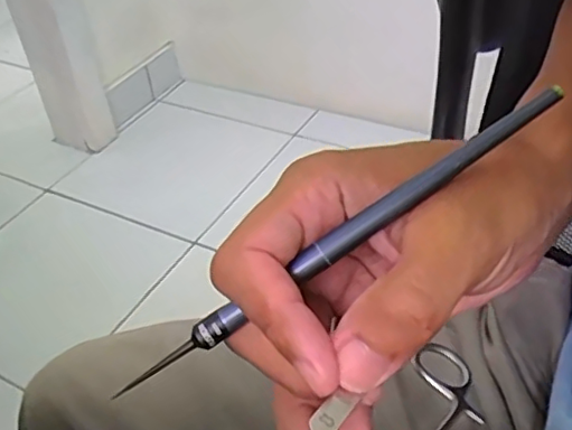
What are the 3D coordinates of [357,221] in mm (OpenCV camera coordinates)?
(21, 2, 198)

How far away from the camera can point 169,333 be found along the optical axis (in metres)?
0.471

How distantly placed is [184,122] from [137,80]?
6.30 inches

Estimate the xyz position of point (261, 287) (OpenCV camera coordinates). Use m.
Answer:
(-0.007, 0.020, 0.179)

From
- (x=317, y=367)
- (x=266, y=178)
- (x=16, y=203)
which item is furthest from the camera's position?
(x=16, y=203)

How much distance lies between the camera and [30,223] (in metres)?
1.388

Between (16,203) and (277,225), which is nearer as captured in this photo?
(277,225)

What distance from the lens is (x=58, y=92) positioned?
154.9 centimetres

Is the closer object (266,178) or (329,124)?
(266,178)

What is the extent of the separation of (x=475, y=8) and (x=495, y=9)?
2.0 centimetres

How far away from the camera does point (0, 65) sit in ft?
7.380

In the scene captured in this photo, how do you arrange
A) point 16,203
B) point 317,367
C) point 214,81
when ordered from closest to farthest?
point 317,367 → point 214,81 → point 16,203

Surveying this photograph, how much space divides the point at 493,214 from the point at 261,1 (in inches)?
70.34

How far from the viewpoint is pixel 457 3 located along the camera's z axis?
1.618ft

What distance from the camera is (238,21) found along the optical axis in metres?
1.838

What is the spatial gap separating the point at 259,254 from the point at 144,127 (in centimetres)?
153.3

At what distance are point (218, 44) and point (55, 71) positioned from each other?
0.474 metres

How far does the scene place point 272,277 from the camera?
0.181 metres

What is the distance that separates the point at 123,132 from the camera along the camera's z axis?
1633mm

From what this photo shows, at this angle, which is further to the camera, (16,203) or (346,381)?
(16,203)

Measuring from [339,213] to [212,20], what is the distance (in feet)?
5.553

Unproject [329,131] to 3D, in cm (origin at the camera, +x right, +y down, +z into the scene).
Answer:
(10.4, -19.9, 157.9)

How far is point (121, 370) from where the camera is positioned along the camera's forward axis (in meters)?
0.448
